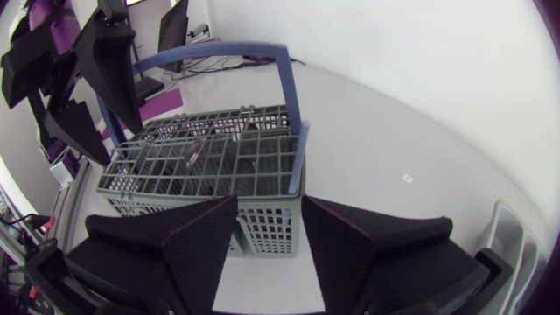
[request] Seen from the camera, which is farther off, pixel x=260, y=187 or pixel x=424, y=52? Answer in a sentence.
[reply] Between pixel x=260, y=187 and pixel x=424, y=52, the one lying at greater depth is pixel x=424, y=52.
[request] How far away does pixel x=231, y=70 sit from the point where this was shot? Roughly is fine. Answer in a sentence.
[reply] The estimated depth of pixel x=231, y=70 from the camera is 0.91 m.
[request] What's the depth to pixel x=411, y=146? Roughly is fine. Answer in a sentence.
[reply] From the viewpoint of this photo, pixel x=411, y=146 is 0.34 m away.
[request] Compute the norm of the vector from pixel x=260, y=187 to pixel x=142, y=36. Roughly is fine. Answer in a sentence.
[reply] A straight line from pixel x=260, y=187 to pixel x=142, y=36 would be 4.70 m long.
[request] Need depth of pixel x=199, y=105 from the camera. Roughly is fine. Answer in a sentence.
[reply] The distance from the camera to pixel x=199, y=105 is 0.59 m.
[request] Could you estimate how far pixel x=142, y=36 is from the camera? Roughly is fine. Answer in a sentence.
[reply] Relative to the camera, pixel x=142, y=36 sits at a depth of 3.09 m.
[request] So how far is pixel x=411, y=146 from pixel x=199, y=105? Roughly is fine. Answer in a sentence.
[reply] Pixel x=411, y=146 and pixel x=199, y=105 are 0.59 m apart.
